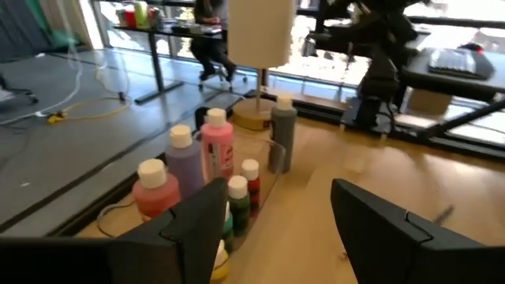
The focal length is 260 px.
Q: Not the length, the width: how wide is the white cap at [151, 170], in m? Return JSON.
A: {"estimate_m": 0.03}
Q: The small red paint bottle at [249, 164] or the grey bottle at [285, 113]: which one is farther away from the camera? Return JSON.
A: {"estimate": "grey bottle"}
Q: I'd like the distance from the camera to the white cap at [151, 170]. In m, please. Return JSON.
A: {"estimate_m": 0.28}
